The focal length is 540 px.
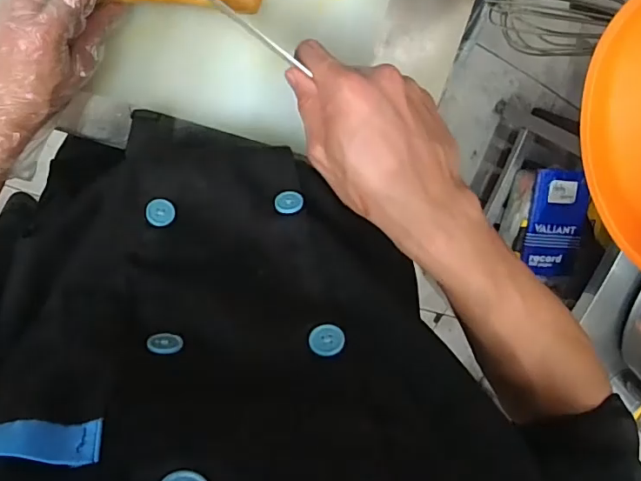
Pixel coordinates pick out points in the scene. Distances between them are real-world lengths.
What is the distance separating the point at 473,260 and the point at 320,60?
14.8cm

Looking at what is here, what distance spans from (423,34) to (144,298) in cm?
33.2

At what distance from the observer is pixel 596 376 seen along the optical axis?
342 millimetres

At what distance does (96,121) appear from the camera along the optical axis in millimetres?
401

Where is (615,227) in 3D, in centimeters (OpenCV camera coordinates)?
(15.0, -0.2, 24.0)

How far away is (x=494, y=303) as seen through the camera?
12.73 inches

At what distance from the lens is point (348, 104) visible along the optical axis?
28.9 cm

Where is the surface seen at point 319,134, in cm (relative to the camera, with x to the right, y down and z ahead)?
(0.0, -6.4, 31.9)

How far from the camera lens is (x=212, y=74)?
408 millimetres

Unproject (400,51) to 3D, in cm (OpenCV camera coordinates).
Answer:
(7.6, -16.2, 45.1)

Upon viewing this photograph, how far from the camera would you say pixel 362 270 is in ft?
1.115

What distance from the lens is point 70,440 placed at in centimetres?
18.9

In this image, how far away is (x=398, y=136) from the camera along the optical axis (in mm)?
293

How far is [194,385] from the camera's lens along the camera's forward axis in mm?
234
